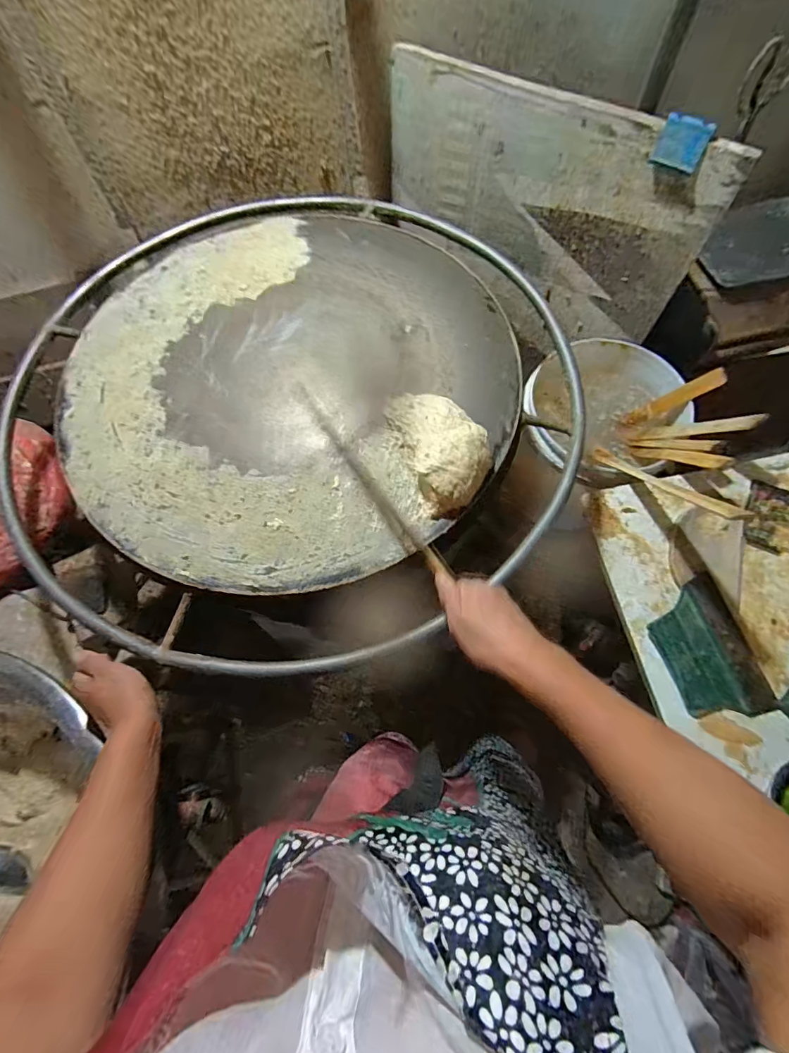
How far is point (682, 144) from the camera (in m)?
0.644
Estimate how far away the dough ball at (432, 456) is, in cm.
55.4
